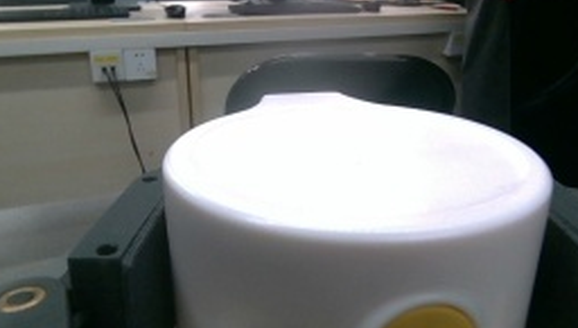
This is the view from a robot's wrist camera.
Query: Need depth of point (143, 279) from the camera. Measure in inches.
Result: 2.9in
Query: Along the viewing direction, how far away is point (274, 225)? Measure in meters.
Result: 0.059m
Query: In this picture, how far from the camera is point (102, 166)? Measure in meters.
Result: 1.459m
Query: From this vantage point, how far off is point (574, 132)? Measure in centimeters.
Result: 137.7cm
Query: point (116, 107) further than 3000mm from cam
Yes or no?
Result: no
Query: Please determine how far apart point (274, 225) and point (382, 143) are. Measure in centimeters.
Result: 3.1cm
